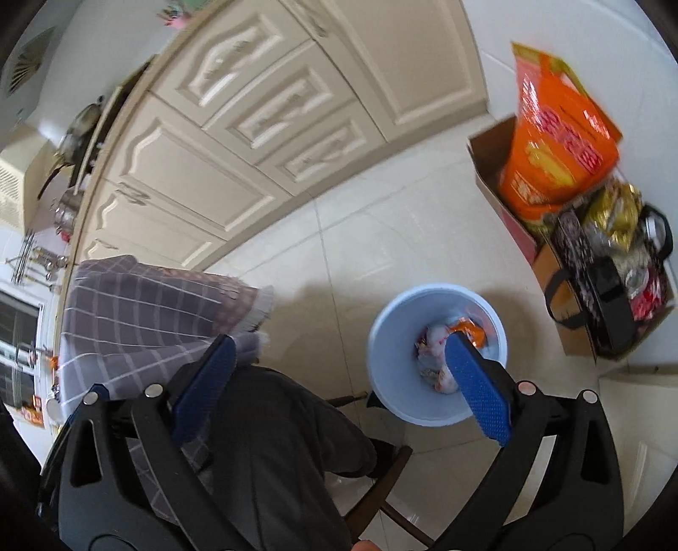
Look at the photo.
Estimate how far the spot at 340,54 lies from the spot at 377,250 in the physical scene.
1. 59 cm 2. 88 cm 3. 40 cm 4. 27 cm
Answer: 1.
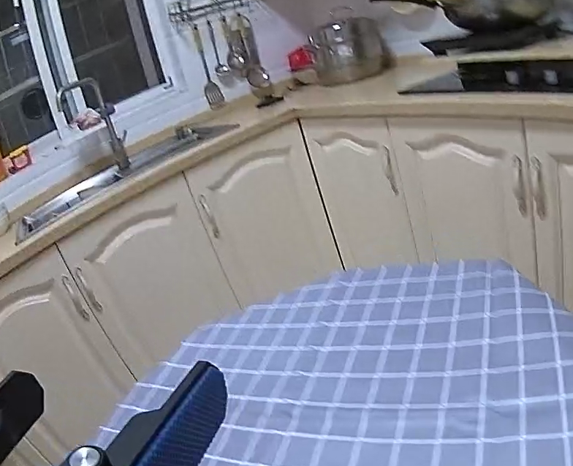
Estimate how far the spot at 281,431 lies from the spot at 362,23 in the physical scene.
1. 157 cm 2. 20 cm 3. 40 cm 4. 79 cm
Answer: 1.
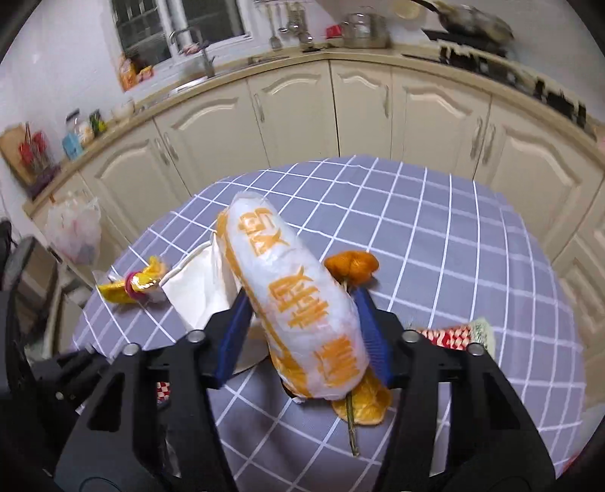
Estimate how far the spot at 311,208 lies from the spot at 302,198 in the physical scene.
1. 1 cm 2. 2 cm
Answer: 2.
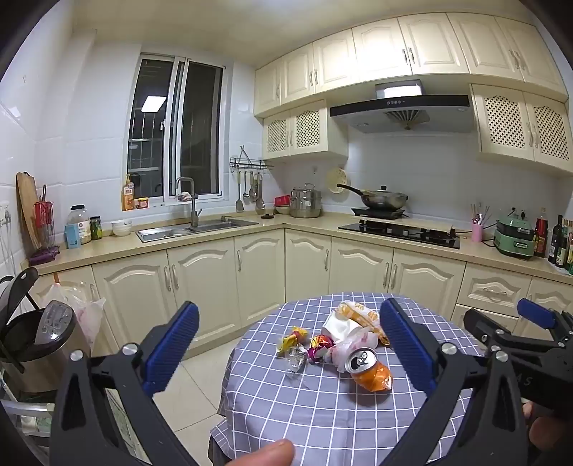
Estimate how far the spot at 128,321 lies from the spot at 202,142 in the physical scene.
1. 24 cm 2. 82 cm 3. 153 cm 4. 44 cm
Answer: 3.
